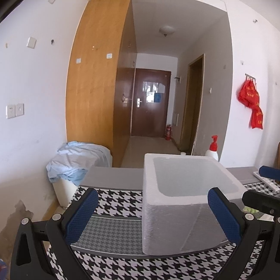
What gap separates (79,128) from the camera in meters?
1.416

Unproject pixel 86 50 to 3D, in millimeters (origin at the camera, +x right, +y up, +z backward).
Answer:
(-630, 1015, -1164)

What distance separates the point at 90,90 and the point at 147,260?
1.467m

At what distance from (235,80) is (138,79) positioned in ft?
9.640

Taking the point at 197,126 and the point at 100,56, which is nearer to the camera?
the point at 100,56

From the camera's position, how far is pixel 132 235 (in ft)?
0.825

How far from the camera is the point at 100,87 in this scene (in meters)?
1.293

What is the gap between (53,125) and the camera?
3.731 ft

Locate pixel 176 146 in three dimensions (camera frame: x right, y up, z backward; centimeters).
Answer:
(92.3, -14.7, -329.7)

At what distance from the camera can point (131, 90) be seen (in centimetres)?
324.6

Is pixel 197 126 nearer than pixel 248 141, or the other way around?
pixel 248 141

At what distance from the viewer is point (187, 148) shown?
9.605ft

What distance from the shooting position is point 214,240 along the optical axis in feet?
0.593

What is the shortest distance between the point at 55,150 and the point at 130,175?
109.9 cm

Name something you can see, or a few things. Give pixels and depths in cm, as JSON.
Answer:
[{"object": "white foam box", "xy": [173, 217], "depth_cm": 15.4}, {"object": "houndstooth tablecloth", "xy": [113, 202], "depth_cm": 36.0}]

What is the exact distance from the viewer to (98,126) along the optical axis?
1412 mm

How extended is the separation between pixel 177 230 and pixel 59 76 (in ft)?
5.023

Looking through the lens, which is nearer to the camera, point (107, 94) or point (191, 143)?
point (107, 94)
